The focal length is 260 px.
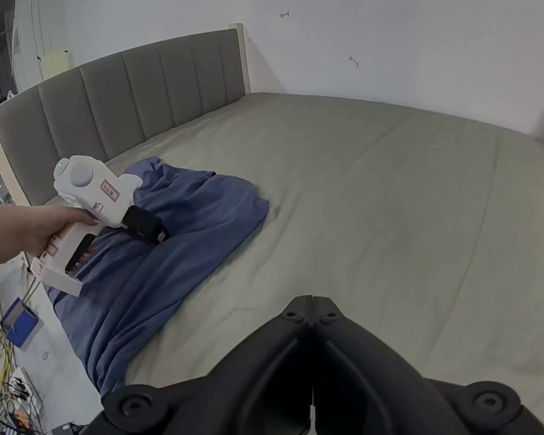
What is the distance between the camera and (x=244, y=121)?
878 millimetres

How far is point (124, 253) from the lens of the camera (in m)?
0.37

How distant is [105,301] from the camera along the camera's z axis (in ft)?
1.02

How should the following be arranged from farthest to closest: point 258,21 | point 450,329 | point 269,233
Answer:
1. point 258,21
2. point 269,233
3. point 450,329

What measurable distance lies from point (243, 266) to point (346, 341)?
12.17 inches

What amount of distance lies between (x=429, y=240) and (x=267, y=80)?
116.1 cm

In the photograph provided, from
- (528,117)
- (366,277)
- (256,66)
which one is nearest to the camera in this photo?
(366,277)

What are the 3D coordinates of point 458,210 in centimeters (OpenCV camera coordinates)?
(34.1, -0.6, 38.7)

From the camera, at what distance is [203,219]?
433 mm

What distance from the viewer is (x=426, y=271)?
0.31 metres

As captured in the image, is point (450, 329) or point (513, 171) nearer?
point (450, 329)

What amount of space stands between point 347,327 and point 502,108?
43.57 inches

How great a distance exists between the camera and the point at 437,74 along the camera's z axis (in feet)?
2.41

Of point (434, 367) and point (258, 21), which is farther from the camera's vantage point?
point (258, 21)

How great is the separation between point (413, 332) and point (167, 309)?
31.3 cm

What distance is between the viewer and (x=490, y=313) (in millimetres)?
235

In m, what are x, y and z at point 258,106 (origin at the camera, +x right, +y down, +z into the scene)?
(-0.068, -0.462, 1.011)

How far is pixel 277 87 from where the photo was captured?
1.19 meters

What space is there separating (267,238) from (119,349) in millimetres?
277

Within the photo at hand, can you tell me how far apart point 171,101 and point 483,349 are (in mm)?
1148

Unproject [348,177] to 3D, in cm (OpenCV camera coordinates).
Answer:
(15.8, -8.2, 51.3)

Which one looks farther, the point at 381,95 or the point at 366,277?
the point at 381,95

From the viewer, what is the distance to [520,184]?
0.41m
